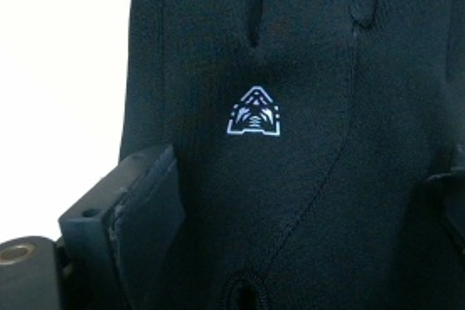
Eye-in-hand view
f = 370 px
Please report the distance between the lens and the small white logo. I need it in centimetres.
about 9.7 cm
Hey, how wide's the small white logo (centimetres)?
about 1.3 cm
